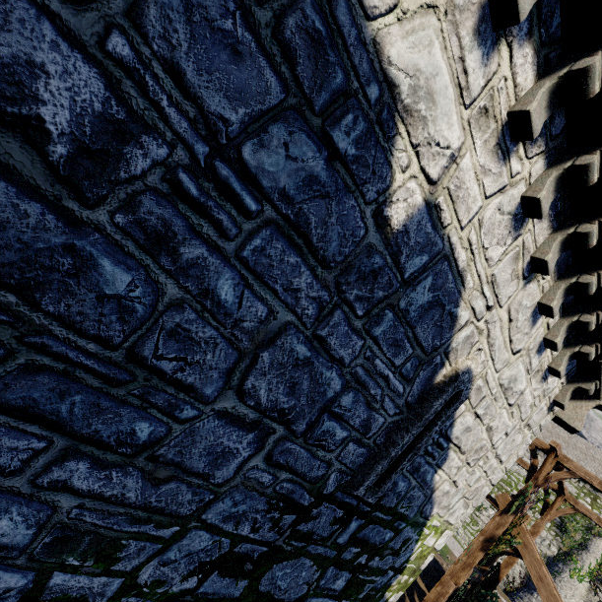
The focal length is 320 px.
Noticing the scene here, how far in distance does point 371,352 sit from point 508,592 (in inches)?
1584

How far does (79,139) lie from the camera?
1599 millimetres

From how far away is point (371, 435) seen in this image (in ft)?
13.1

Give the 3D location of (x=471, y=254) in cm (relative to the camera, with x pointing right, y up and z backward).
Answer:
(191, 52, -355)

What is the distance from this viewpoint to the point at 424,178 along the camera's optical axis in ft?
9.19

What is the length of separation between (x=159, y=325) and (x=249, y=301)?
0.66 metres

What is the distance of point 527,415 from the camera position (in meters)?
6.48

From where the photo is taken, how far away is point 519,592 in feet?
92.4

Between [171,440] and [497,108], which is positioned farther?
[497,108]

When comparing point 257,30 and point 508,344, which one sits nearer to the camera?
point 257,30

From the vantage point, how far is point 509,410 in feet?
19.4

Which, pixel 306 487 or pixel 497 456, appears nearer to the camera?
pixel 306 487

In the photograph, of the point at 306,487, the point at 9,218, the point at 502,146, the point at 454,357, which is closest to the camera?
the point at 9,218

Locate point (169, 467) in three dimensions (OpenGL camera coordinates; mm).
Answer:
(-1107, -1404, -2669)

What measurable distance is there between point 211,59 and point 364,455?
168 inches

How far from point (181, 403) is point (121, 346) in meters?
0.69

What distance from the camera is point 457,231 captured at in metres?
3.29

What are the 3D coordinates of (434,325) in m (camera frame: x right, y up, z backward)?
(1.56, -0.29, -3.72)

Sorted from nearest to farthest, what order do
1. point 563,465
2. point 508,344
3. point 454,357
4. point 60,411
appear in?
point 60,411, point 454,357, point 508,344, point 563,465

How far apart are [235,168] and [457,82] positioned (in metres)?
2.03

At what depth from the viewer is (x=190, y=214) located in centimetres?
199

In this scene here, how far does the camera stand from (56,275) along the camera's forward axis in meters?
1.77

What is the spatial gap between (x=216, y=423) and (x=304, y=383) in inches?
34.5
